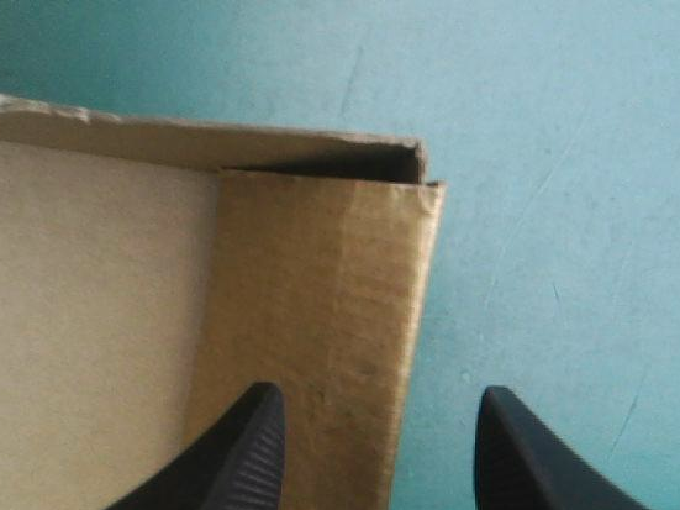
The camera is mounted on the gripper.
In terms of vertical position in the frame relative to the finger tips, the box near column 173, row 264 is further up.
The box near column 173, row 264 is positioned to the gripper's left.
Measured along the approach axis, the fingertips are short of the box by 10 cm.
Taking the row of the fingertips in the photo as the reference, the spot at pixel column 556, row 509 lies below it.
